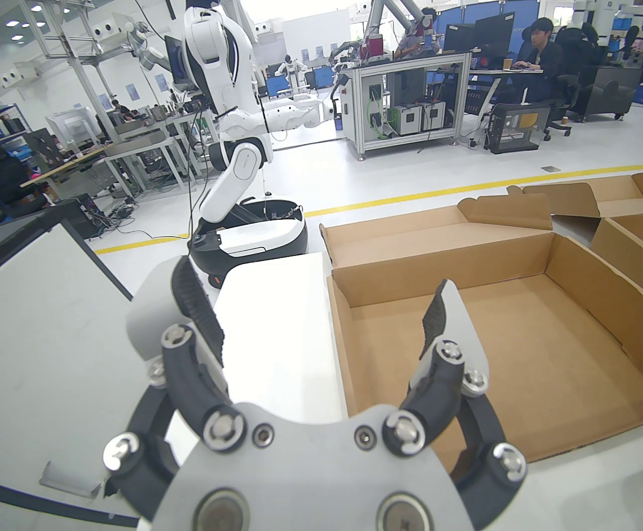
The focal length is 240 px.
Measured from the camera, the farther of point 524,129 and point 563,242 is point 524,129.
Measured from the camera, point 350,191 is 232 cm away.
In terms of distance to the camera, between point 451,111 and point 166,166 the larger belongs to point 166,166.
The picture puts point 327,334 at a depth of 33 cm.
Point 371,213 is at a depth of 196 cm.
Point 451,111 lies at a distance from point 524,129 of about 79 cm.
